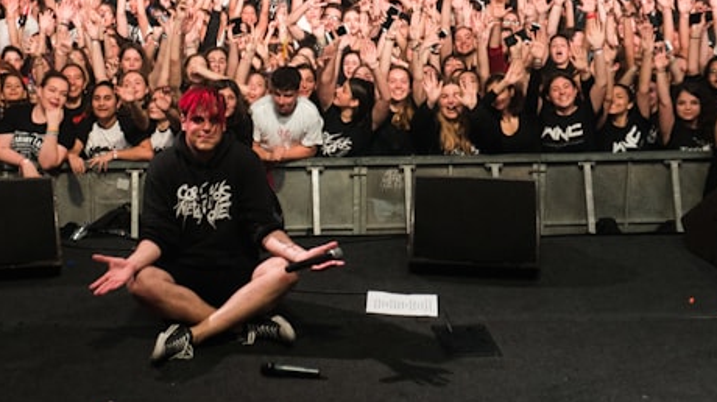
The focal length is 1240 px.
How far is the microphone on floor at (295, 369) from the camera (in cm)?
563.3
